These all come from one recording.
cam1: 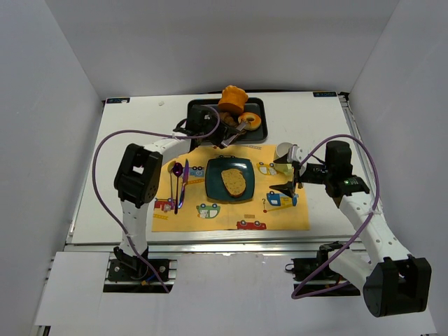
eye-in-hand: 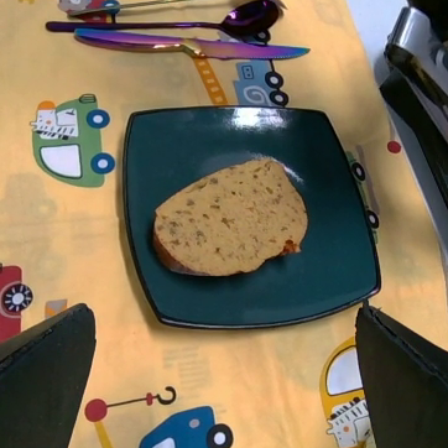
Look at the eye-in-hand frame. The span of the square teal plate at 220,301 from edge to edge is 18.5 cm.
